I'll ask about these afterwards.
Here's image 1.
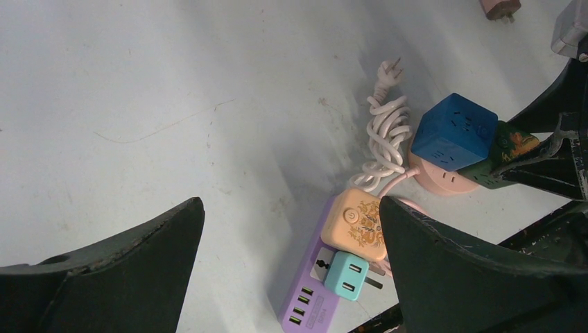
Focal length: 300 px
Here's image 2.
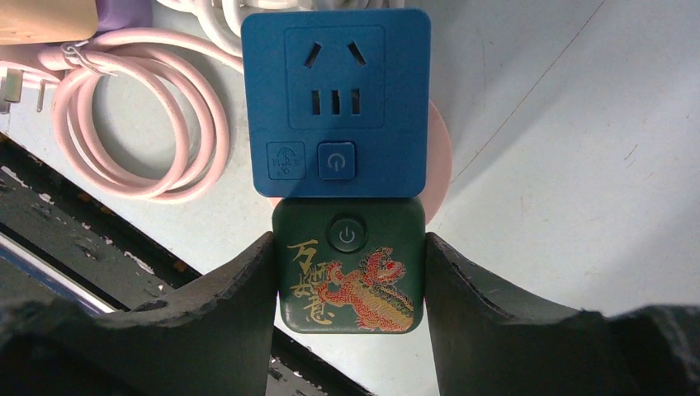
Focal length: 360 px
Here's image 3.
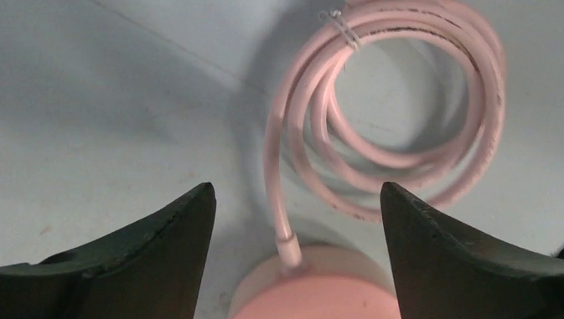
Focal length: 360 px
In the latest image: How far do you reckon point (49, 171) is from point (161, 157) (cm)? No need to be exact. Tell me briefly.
Approximately 6cm.
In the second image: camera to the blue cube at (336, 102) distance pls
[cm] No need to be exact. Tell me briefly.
11cm.
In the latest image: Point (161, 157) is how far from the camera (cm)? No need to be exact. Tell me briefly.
Depth: 18cm.
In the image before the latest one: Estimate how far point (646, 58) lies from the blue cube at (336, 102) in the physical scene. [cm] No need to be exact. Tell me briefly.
approx 18cm
